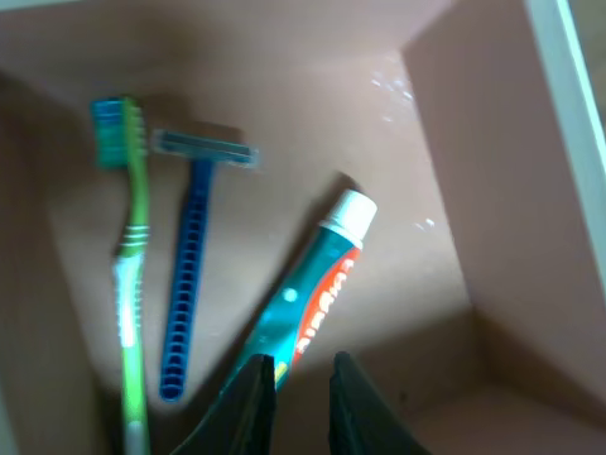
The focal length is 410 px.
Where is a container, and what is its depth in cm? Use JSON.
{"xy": [410, 99], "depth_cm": 21.8}
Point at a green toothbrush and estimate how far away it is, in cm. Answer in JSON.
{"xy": [116, 113], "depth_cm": 17.4}
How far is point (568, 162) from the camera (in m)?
0.143
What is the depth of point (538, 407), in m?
0.185
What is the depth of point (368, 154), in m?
0.211
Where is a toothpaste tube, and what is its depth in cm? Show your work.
Location: (287, 327)
Edge pixels: (287, 278), (331, 303)
Apparent size = √((331 - 287)² + (303 - 278)²) = 51 px
Physical size ≈ 2.3 cm
Depth = focal length × physical size / apparent size = 410 × 2.3 / 51 = 18.5 cm
